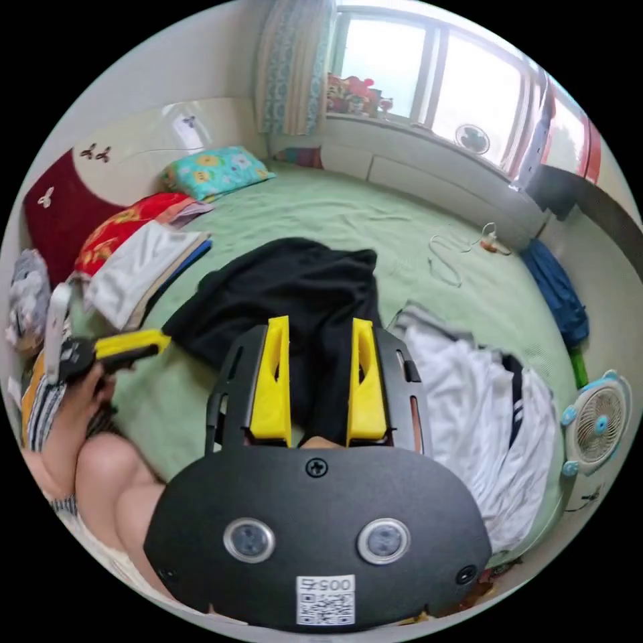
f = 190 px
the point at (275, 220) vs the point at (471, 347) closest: the point at (471, 347)
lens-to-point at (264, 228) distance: 0.502 m
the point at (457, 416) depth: 0.195 m
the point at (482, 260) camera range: 0.589 m
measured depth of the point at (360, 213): 0.641 m
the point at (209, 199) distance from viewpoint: 0.609 m
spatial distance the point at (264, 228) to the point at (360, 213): 0.376 m
